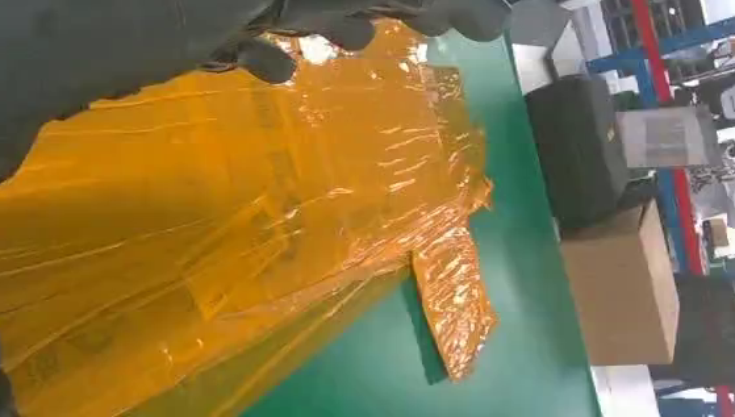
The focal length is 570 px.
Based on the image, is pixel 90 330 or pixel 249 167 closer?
pixel 90 330

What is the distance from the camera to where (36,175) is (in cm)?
23.5

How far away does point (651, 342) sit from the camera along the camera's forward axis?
2.869 feet

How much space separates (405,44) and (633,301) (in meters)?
0.584

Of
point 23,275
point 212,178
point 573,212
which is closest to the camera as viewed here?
point 23,275

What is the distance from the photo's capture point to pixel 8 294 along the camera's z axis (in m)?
0.220

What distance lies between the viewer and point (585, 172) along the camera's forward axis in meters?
0.877

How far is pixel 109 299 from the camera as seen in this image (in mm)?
255

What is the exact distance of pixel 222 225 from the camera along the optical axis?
1.035 ft

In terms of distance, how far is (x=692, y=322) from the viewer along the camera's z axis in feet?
6.122

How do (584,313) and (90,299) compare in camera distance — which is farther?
(584,313)

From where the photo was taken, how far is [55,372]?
231 millimetres

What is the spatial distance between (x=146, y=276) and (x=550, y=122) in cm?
75.2

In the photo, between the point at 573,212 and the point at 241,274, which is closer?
the point at 241,274

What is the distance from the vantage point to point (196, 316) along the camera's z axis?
29.3 centimetres

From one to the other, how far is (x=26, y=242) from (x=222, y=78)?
0.485ft

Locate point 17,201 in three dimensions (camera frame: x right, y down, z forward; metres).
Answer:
(-0.140, -0.003, 0.227)

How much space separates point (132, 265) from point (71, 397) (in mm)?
61

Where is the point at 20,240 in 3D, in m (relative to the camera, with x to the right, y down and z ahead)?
(-0.138, 0.012, 0.227)

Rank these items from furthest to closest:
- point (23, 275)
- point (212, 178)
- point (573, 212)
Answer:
point (573, 212) → point (212, 178) → point (23, 275)

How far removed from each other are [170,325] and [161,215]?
0.179 ft

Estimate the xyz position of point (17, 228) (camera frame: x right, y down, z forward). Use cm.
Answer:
(-13.9, 0.8, 22.6)

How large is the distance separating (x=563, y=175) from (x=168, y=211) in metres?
0.735
